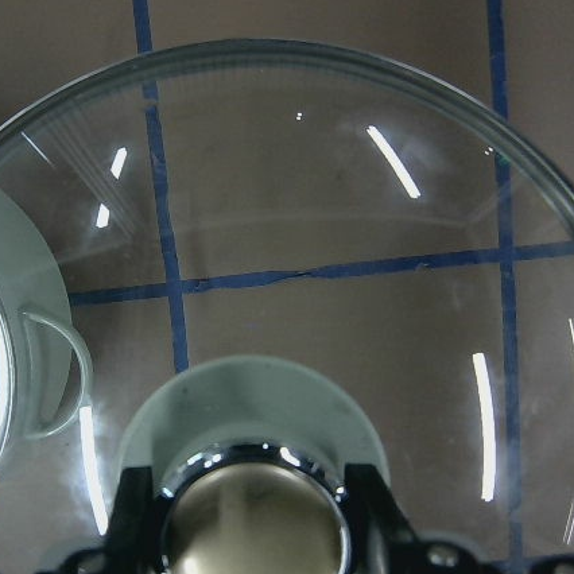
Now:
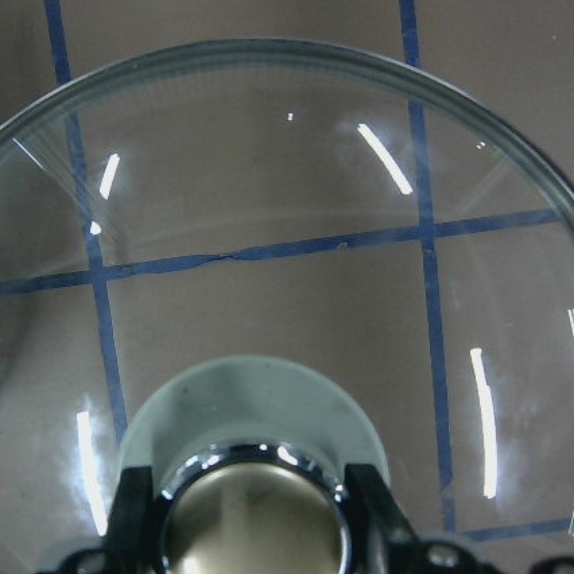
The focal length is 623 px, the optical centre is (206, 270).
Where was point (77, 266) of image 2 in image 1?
[152, 277]
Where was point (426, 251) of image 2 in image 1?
[504, 273]
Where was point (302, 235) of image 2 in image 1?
[381, 254]
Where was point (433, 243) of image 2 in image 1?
[511, 266]
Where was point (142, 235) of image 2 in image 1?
[221, 249]
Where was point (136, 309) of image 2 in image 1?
[211, 323]
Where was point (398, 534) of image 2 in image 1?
on the gripper
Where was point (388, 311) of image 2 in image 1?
[465, 334]
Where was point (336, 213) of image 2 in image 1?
[416, 233]
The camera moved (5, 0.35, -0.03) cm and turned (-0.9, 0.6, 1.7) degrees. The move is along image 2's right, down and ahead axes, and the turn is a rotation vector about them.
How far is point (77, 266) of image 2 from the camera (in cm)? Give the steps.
In image 1: (152, 277)
Lens distortion: small
With the camera's turn undone = (152, 277) rotated by (0.9, -0.6, -1.7) degrees = (146, 269)
Shift in x = 146 − 77 = 69 px
Pixels from centre = 146 − 206 = -60 px
Depth = (focal length × move right − pixels from centre × move ahead) ÷ shift = (623 × 5 − (-60) × (-0.03)) ÷ 69 = (3115 − 1.8) ÷ 69 = 3113.2 ÷ 69 = 45.1 cm
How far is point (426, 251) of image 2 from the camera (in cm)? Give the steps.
In image 1: (504, 273)
Lens distortion: small
With the camera's turn undone = (504, 273) rotated by (0.9, -0.6, -1.7) degrees = (496, 255)
Shift in x = 496 − 426 = 70 px
Pixels from centre = 496 − 206 = 290 px
Depth = (focal length × move right − pixels from centre × move ahead) ÷ shift = (623 × 5 − 290 × (-0.03)) ÷ 70 = (3115 − (-8.7)) ÷ 70 = 3123.7 ÷ 70 = 44.6 cm
